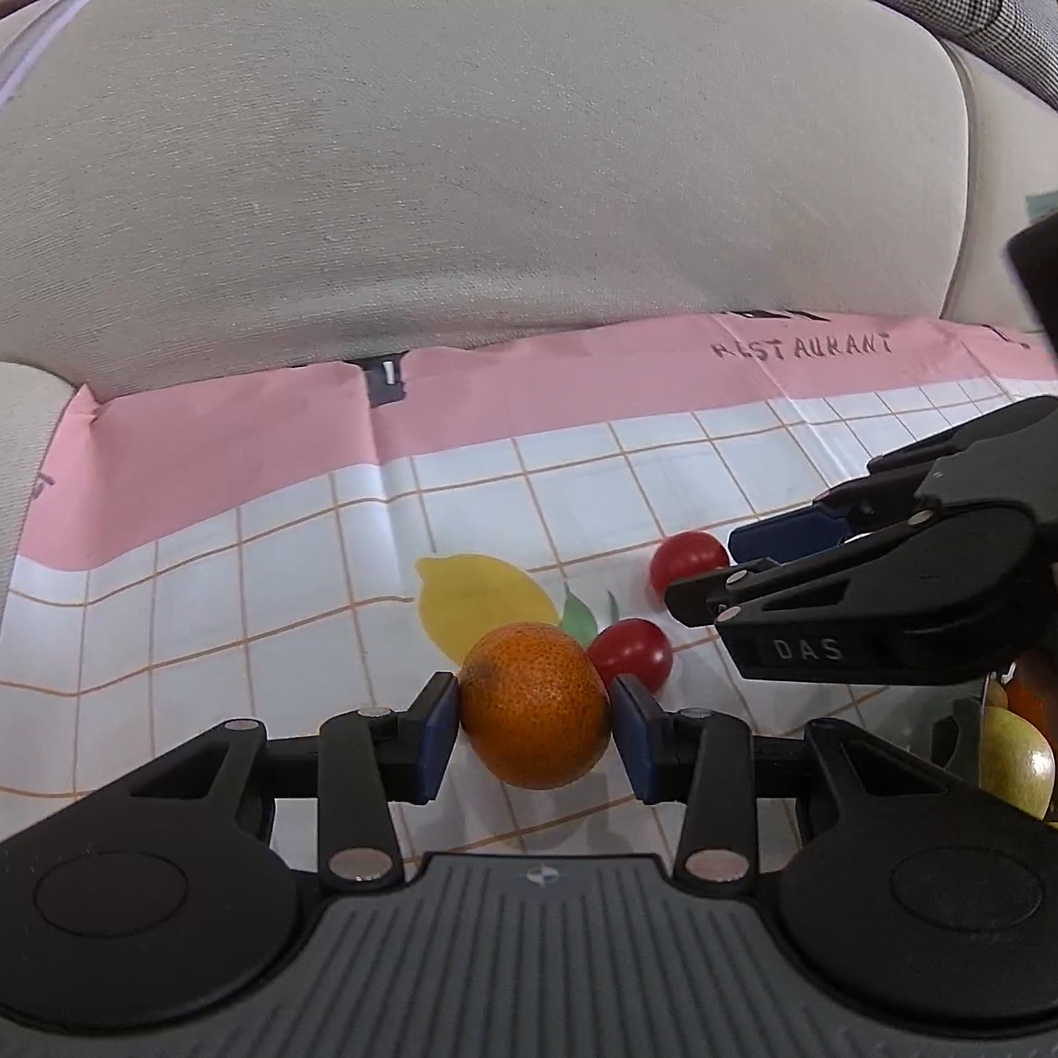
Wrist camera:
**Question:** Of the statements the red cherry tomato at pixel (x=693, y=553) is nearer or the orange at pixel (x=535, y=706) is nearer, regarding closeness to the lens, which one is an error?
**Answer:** the red cherry tomato is nearer

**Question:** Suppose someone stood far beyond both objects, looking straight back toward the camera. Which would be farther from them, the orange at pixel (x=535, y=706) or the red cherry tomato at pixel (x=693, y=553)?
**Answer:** the orange

